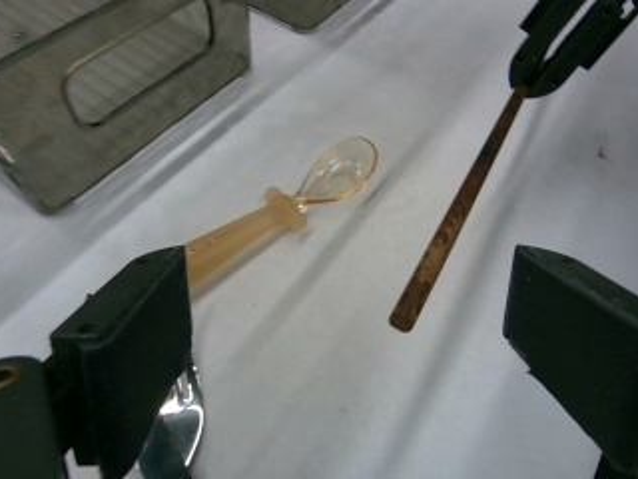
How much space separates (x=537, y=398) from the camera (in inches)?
6.88

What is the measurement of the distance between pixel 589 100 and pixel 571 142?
0.148 feet

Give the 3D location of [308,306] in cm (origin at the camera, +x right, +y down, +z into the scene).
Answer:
(-0.5, 2.9, 18.9)

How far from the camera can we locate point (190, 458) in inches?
6.03

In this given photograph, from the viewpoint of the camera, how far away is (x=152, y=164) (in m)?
0.224

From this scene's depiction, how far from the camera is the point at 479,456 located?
0.162 meters

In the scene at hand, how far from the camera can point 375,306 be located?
7.52 inches

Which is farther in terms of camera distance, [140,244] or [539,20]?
[140,244]

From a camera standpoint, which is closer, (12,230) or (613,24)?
(613,24)

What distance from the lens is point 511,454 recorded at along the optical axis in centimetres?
16.3

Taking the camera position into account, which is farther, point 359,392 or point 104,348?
point 359,392

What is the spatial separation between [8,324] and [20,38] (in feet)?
0.634

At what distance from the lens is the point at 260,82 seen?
26.2 cm

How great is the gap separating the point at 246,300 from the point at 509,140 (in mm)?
176

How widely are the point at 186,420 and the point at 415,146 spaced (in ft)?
0.586

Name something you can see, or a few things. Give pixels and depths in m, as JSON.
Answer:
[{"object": "chopstick", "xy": [461, 200], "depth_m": 0.131}, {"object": "metal utensil", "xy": [176, 436], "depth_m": 0.156}]

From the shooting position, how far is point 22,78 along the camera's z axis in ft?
0.502

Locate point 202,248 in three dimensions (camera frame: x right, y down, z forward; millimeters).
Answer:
(-50, 4, 187)
